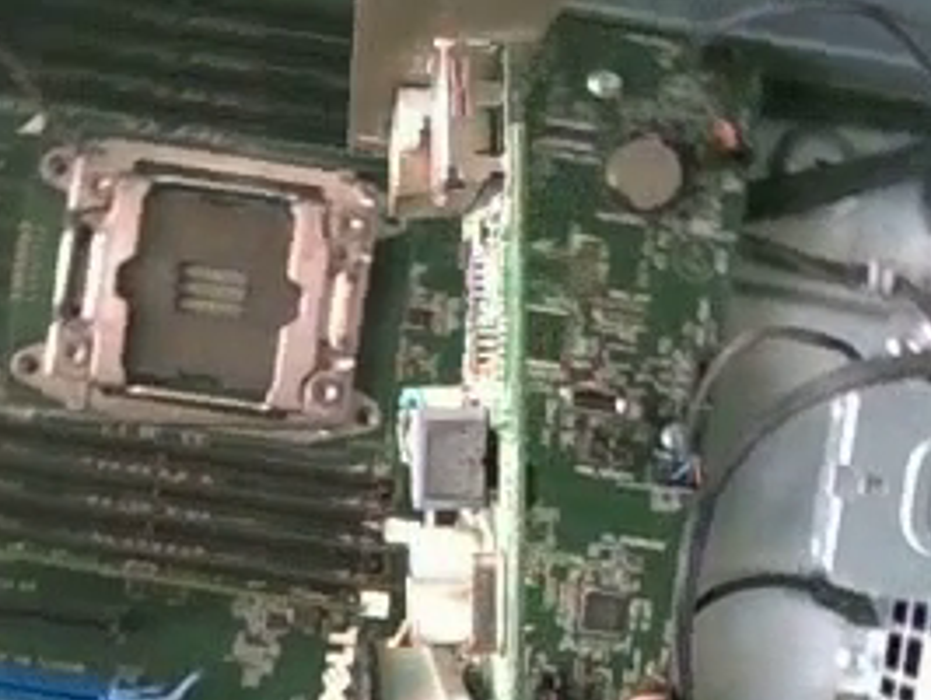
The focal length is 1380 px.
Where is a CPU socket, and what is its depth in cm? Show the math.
Pixel: (211, 264)
Endpoints: (61, 271), (360, 307)
Size in the image = √((360 - 61)² + (307 - 271)²) = 301 px
True size ≈ 8.3 cm
Distance from the camera = focal length × true size / size in the image = 1380 × 8.3 / 301 = 38.1 cm
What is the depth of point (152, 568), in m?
0.382
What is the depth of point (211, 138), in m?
0.383
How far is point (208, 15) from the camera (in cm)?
38.1
